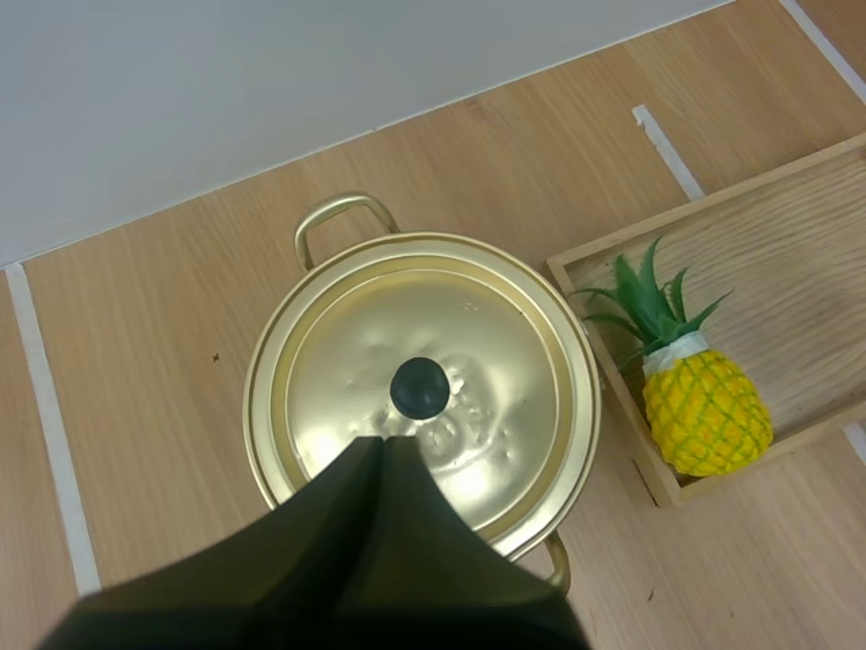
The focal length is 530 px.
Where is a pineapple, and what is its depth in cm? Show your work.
Location: (708, 416)
Endpoints: (637, 272), (742, 465)
Apparent size = √((742 - 637)² + (465 - 272)²) = 220 px
Real size ≈ 11.2 cm
Distance = focal length × real size / apparent size = 530 × 11.2 / 220 = 27.0 cm
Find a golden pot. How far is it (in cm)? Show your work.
Location: (504, 425)
Endpoints: (262, 334), (596, 429)
Apparent size = √((596 - 262)² + (429 - 334)²) = 347 px
Real size ≈ 16.8 cm
Distance = focal length × real size / apparent size = 530 × 16.8 / 347 = 25.7 cm
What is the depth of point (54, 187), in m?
0.306
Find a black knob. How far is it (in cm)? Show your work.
Location: (420, 385)
Endpoints: (392, 402), (446, 375)
Apparent size = √((446 - 392)² + (402 - 375)²) = 60 px
Real size ≈ 2.6 cm
Distance = focal length × real size / apparent size = 530 × 2.6 / 60 = 23.0 cm
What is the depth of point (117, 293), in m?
0.345
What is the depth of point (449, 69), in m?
0.356
